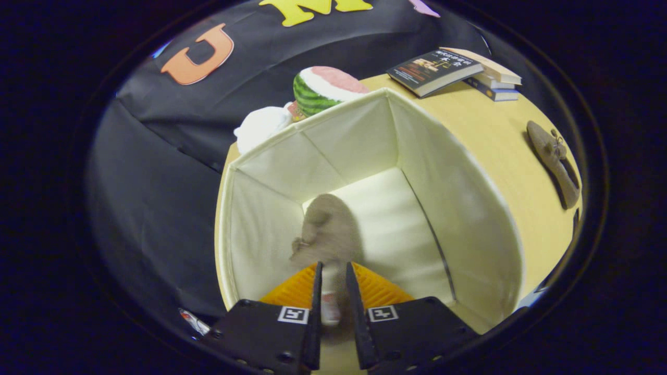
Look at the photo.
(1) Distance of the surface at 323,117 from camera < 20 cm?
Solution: yes
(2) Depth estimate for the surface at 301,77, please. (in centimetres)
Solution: around 27.9 cm
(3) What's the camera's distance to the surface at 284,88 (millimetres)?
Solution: around 491 mm
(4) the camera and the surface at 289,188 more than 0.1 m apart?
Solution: yes
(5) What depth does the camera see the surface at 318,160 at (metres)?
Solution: around 0.192 m
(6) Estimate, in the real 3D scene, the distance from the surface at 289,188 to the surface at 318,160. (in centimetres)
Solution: around 6.9 cm
